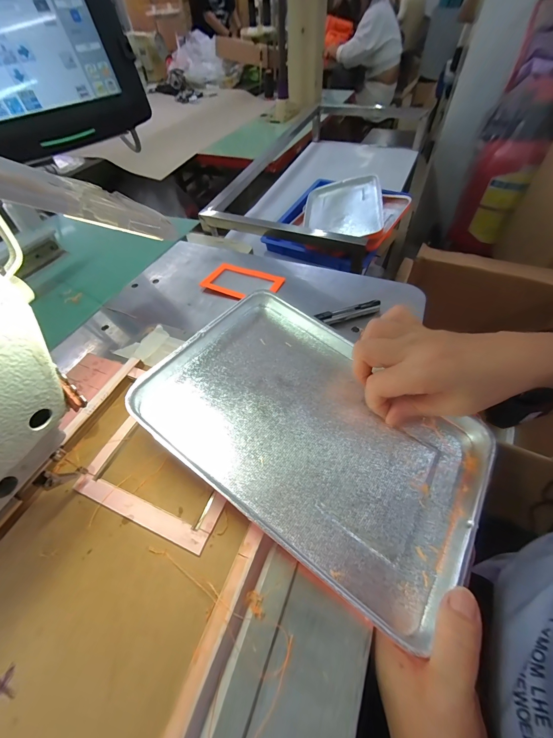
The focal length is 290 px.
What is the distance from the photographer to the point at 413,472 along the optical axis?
9.36 inches

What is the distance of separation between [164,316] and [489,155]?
1.446 metres

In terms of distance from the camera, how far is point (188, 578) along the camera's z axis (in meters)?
0.199

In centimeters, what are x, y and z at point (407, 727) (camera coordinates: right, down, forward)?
(7.1, 19.4, 15.7)

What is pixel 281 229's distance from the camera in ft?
2.059

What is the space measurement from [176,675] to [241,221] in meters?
0.700

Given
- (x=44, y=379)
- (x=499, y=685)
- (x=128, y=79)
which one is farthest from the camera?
(x=128, y=79)

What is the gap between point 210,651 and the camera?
0.166m

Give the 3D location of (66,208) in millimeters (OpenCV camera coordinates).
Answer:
(-72, -55, 99)

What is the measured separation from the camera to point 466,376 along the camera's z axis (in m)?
0.216

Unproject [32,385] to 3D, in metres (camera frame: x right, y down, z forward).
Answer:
(-0.114, 0.008, 0.136)

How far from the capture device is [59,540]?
22.0 centimetres

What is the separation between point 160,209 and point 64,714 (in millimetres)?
1220

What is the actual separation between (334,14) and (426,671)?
7.860 ft

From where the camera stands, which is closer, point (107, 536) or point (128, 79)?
point (107, 536)

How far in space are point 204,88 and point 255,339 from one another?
1.843m

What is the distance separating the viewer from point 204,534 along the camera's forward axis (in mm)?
215

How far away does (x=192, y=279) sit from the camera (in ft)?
1.398

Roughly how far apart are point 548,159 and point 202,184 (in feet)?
6.106

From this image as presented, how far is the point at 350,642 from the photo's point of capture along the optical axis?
0.176m

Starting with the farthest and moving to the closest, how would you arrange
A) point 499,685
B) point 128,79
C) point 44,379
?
point 128,79, point 499,685, point 44,379

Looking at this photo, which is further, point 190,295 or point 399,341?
point 190,295

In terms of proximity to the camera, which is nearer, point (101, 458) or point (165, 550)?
point (165, 550)
